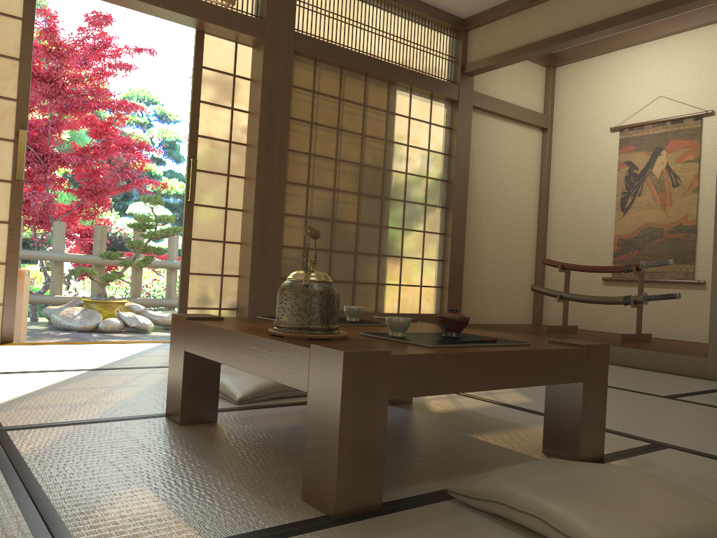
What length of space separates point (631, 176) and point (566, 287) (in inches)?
51.6

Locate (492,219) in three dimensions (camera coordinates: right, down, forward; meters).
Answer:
(1.34, -0.50, 6.23)

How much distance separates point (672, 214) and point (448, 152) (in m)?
2.08

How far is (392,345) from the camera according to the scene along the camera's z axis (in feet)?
5.19

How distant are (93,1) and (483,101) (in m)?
7.17

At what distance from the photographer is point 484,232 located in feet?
20.2

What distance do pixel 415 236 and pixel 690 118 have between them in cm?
263

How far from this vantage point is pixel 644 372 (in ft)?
13.4

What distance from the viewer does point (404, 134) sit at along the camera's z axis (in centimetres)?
553

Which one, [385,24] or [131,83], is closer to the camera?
[385,24]

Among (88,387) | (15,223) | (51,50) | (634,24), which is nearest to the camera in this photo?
(88,387)

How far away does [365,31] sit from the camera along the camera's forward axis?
524 centimetres

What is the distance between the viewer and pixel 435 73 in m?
5.73

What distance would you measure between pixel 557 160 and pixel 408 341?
551 cm

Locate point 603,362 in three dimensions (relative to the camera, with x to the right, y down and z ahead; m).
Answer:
(0.74, 0.28, 1.87)

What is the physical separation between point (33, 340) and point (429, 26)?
4.28 meters

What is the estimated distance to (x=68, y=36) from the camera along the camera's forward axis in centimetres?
969

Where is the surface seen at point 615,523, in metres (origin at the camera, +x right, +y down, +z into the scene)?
(0.48, 0.48, 1.17)

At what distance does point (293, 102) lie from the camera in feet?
15.9

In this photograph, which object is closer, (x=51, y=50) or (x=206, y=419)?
(x=206, y=419)

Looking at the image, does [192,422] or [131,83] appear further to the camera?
[131,83]

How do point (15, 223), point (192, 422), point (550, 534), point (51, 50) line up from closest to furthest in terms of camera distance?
point (550, 534), point (192, 422), point (15, 223), point (51, 50)

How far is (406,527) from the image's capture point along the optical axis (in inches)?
50.1
